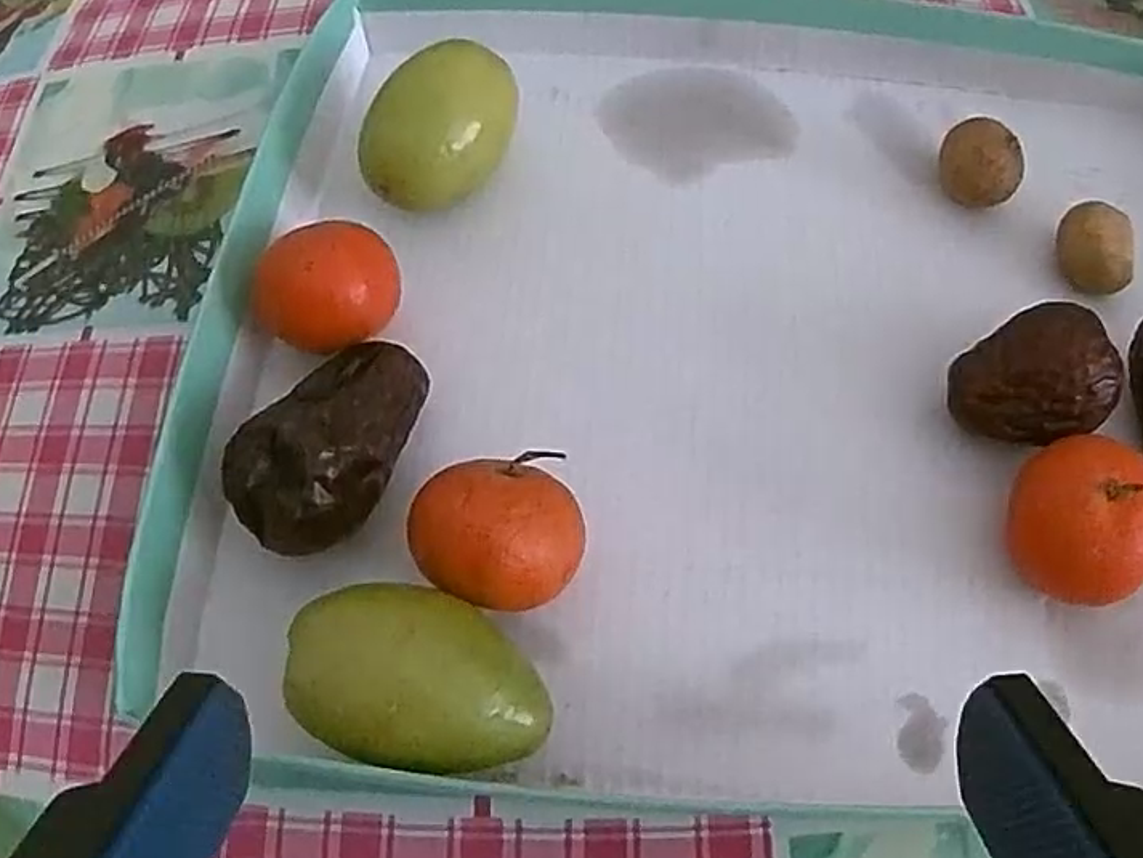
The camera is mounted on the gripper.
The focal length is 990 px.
Query: If a zoomed-in crop is centered on the green fruit at (401,674) and I want it on the small round brown fruit at (980,153) instead, which way do I slide the crop, left or right?
Result: Right.
Query: After spinning the image half a turn, is the tray at (783,616) on the left-hand side?
Result: Yes.
Query: Looking from the camera, on which side of the green fruit at (401,674) would you find the small round brown fruit at (980,153), left or right?
Result: Right.
